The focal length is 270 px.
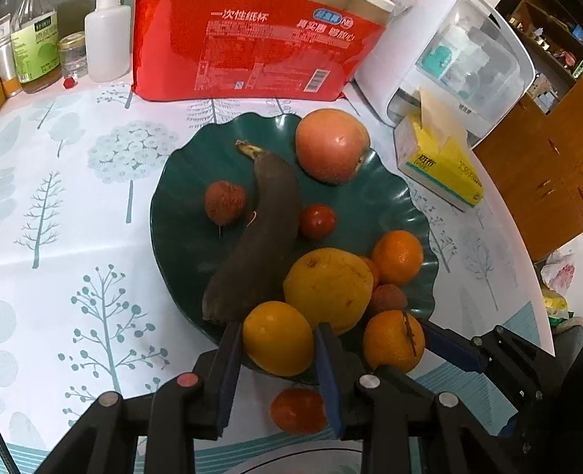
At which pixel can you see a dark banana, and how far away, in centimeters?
(263, 230), 16.4 centimeters

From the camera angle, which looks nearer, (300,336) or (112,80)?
(300,336)

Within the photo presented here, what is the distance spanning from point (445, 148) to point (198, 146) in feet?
0.962

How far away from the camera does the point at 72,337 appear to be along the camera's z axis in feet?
0.394

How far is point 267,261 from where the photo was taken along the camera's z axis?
0.154 metres

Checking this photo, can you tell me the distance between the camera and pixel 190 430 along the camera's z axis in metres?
0.057

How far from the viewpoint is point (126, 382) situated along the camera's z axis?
0.122m

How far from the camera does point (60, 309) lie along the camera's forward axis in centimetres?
12.5

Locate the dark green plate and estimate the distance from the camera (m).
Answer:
(185,195), 0.183 m

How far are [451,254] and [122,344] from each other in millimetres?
344

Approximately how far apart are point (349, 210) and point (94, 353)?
23.8 cm

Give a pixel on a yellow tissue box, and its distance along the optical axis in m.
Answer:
[441, 165], 0.299 m

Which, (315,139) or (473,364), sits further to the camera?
(315,139)

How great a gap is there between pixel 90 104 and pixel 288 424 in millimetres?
372

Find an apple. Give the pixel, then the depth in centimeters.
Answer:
[332, 146], 21.0 centimeters

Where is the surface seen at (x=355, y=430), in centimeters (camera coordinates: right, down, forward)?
(2.0, 5.5, 6.1)

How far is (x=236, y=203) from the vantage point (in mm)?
178

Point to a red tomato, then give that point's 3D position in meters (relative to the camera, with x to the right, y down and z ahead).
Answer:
[298,409], at (0.005, 0.097, 0.128)

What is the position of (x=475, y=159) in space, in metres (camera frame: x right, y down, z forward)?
(0.446, -0.198, 0.515)

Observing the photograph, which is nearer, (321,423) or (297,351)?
(297,351)

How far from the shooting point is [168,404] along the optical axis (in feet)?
0.195

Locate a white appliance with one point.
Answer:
[463, 52]

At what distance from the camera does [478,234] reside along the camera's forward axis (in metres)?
0.340
